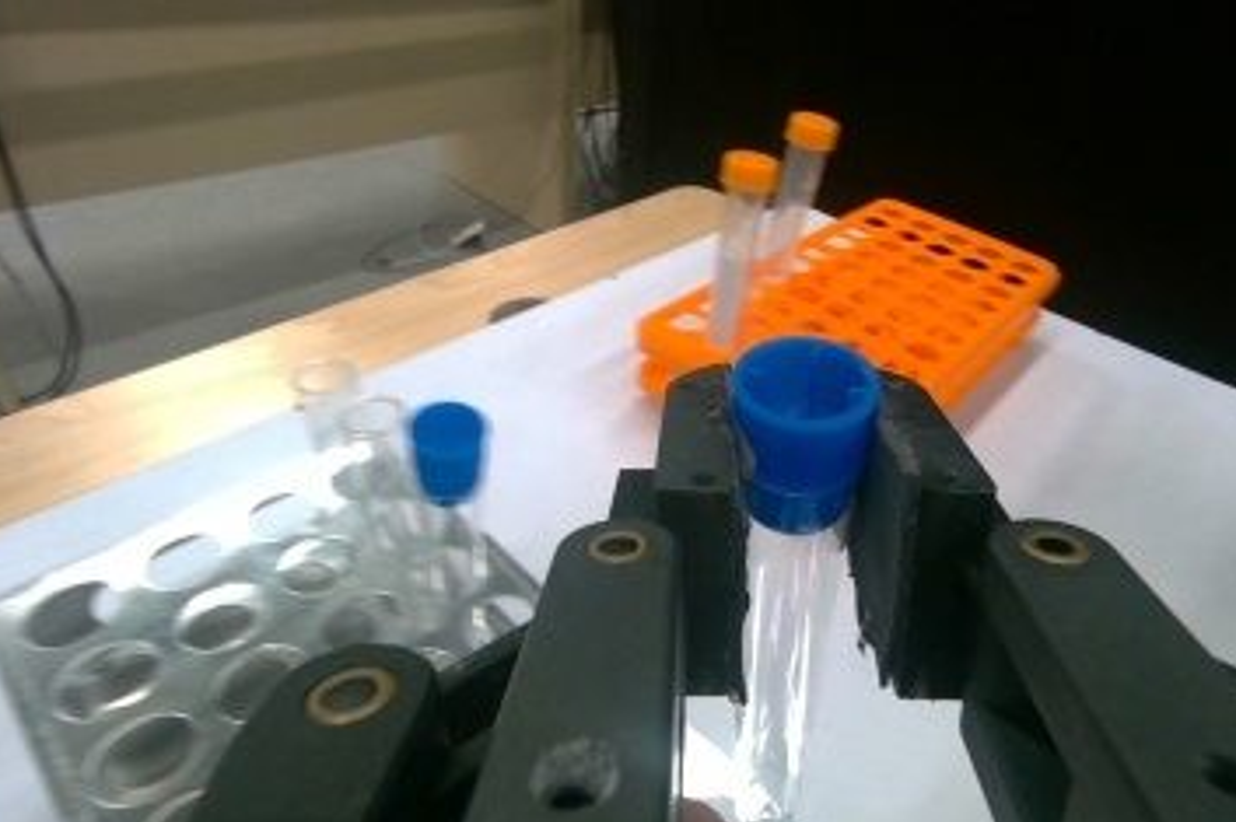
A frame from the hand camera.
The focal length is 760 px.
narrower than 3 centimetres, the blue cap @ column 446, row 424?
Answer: Yes
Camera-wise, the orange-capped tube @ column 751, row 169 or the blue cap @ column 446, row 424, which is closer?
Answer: blue cap
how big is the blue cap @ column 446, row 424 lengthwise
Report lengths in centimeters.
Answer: 2.2
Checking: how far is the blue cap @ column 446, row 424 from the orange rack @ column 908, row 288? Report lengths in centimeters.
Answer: 30.1
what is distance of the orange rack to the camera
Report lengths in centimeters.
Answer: 40.4
